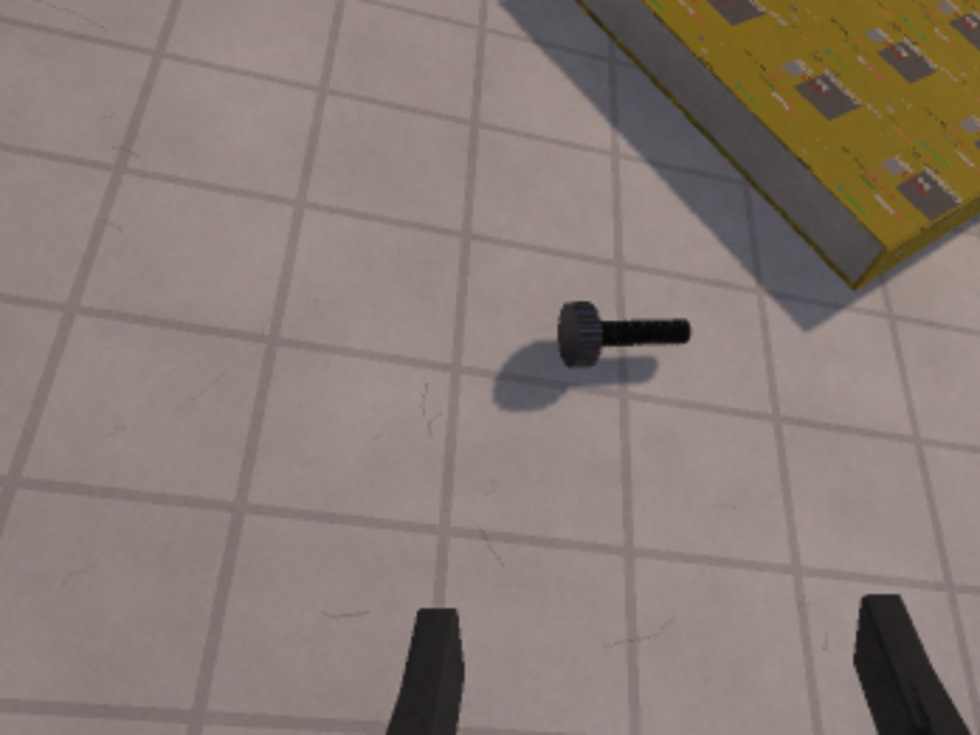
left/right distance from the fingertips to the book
10.2 centimeters to the right
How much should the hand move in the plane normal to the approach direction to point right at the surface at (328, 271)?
8.5 centimeters to the left, 0.6 centimeters up
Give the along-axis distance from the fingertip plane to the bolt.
13.3 centimeters
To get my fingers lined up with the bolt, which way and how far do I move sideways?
0.9 centimeters to the left
